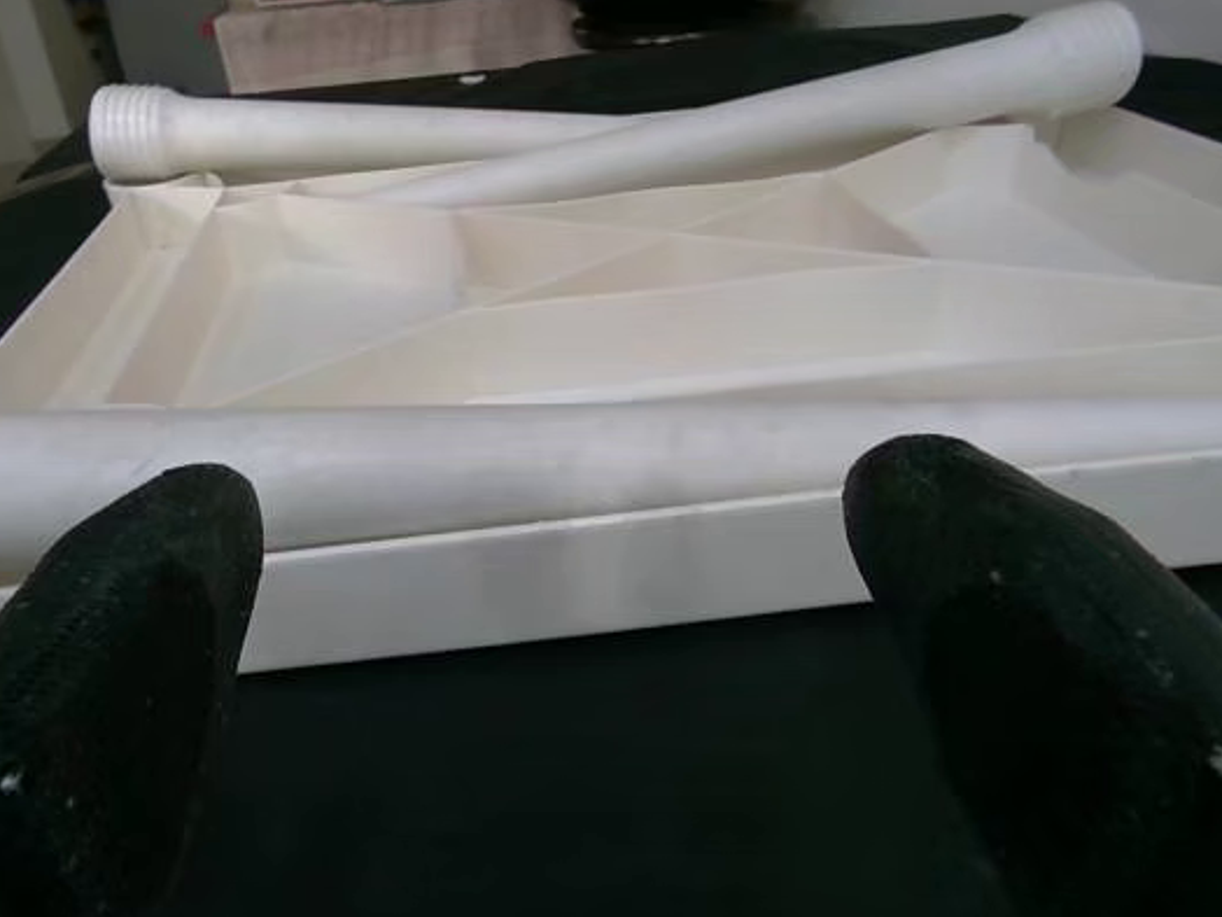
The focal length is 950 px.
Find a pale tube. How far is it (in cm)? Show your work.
Location: (1071, 59)
Endpoints: (494, 205), (1141, 43)
Size in pixels = √((1141 − 494)² + (205 − 43)²) = 667 px
Actual size ≈ 29.5 cm
Distance from the camera = focal length × actual size / size in pixels = 950 × 29.5 / 667 = 42.0 cm
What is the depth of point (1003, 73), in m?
0.431
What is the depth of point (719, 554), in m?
0.226
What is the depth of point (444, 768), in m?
0.212
